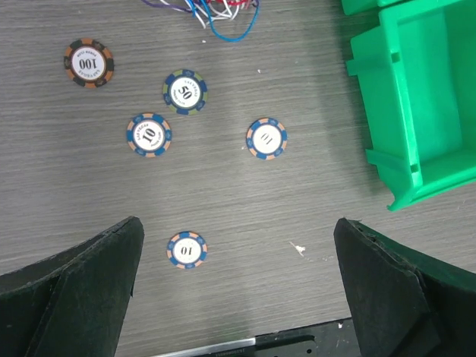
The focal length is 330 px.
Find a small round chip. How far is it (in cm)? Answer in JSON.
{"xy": [87, 55], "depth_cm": 27.9}
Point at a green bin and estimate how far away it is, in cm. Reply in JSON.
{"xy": [442, 64], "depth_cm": 33.1}
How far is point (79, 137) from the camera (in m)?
0.295
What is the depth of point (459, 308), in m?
0.065
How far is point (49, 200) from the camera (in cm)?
30.4
